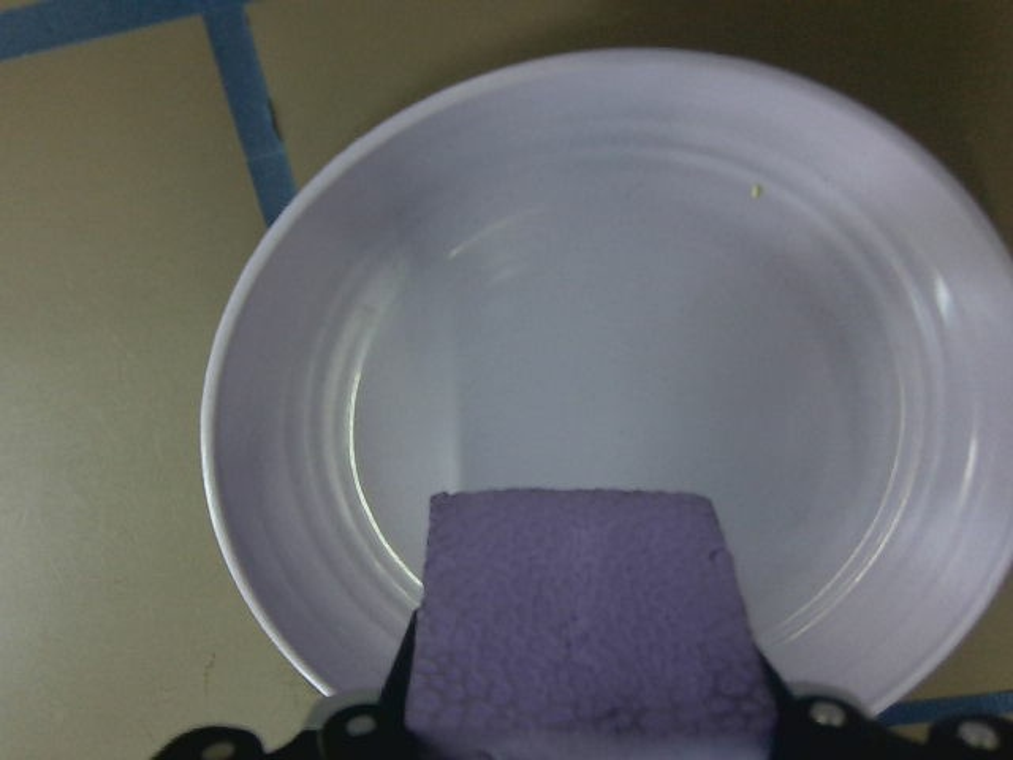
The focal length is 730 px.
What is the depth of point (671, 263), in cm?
17.9
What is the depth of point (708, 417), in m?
0.194
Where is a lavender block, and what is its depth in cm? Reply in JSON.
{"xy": [581, 632], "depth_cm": 11.7}
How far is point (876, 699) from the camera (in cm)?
19.7
